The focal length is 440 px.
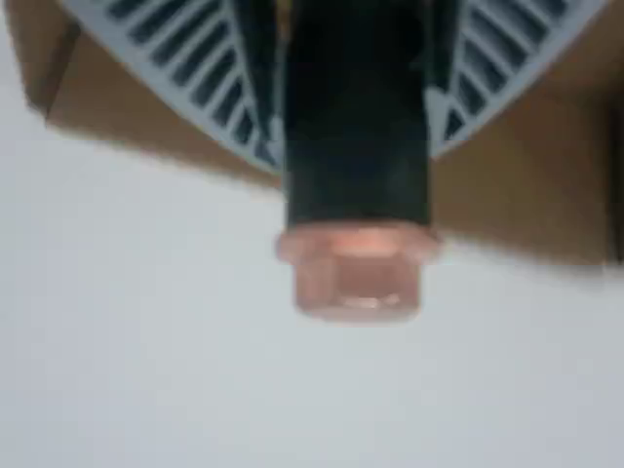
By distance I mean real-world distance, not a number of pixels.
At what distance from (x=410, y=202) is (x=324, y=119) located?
0.032m

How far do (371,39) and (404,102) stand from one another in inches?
0.75

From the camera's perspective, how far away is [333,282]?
0.112 m

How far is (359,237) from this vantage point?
0.365 feet

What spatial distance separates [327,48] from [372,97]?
0.064 feet

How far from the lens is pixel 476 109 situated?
0.391 feet

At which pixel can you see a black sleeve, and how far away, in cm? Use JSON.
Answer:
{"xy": [357, 127], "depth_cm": 11.5}

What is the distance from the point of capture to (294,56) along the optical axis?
5.06 inches

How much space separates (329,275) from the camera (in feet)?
0.372

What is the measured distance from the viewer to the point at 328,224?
0.112 meters

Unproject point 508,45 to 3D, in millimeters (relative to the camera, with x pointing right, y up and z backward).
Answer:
(43, 44, -102)

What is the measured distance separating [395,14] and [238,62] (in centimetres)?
4.6

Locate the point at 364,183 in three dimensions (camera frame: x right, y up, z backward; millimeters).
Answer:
(10, 13, -112)

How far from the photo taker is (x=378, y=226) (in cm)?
11.0

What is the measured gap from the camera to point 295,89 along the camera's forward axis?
0.125m
